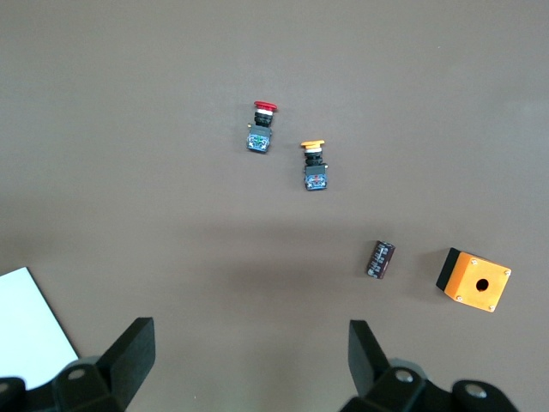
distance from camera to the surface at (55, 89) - 21.7 inches.
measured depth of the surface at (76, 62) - 21.5 inches.
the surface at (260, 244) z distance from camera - 23.3 inches.
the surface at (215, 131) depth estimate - 22.1 inches.
